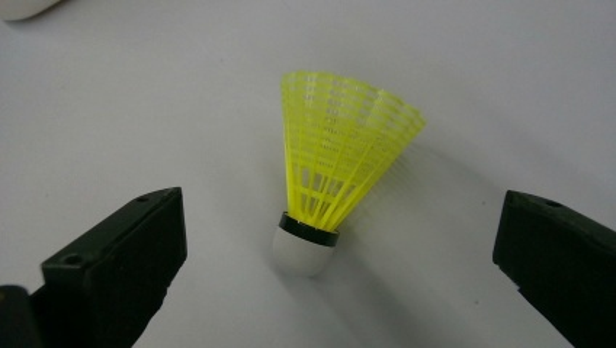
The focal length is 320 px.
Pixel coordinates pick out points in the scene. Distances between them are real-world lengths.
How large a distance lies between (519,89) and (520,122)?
0.021m

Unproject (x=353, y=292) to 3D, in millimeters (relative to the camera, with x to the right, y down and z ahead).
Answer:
(21, 53, 142)

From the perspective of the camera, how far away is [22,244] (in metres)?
0.168

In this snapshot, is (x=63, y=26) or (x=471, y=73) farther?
(x=63, y=26)

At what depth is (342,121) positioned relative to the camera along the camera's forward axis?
11.8cm

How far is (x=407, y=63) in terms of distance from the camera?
0.182 metres

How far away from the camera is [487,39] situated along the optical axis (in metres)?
0.182

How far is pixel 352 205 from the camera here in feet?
0.432

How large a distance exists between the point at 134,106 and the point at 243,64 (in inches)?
2.79

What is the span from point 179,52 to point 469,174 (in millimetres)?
186

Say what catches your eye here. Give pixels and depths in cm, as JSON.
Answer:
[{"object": "shuttlecock", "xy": [330, 189], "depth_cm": 12.7}]

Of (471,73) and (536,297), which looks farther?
(471,73)

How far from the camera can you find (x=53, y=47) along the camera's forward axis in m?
0.216

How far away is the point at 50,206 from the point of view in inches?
6.83

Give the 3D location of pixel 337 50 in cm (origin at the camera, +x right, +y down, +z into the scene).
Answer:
(1.8, -7.5, 19.0)

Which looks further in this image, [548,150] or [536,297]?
[548,150]

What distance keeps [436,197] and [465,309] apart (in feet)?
0.165

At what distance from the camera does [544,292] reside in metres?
0.071
